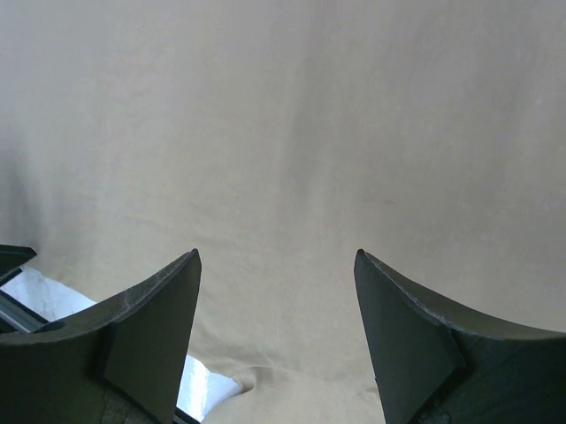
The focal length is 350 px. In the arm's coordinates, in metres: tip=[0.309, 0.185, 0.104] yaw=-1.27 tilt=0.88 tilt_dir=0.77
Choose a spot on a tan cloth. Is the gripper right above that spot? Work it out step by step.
Tan cloth: pixel (276, 136)
Spot straight below the gripper: (343, 230)
Gap right in the picture ≈ -0.048 m
Gap up in the picture ≈ 0.064 m
Picture right, in the arm's axes = (cos(yaw), sin(yaw)) = (cos(-1.27), sin(-1.27)) = (0.296, -0.955)
Picture up, in the arm's axes = (-sin(yaw), cos(yaw)) = (0.955, 0.296)
Move = gap right * picture right + gap up * picture up = -0.048 * (0.296, -0.955) + 0.064 * (0.955, 0.296) = (0.047, 0.065) m
New position = tip + move = (0.309, 0.185) + (0.047, 0.065) = (0.356, 0.250) m
Distance to move = sqrt(0.047^2 + 0.065^2) = 0.080 m
Lined up (within 0.02 m)? 0.080 >= 0.02, so no
